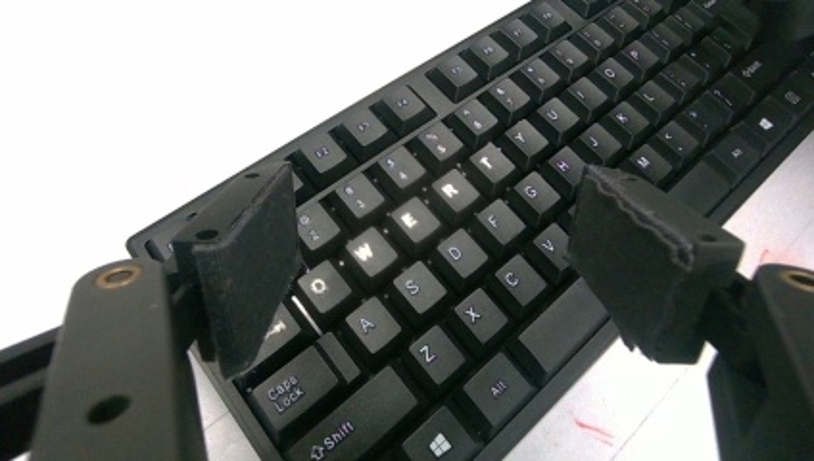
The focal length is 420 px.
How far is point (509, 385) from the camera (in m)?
0.126
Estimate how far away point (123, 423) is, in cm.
4.7
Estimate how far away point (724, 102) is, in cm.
17.8
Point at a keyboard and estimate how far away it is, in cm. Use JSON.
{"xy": [442, 327], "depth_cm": 13.2}
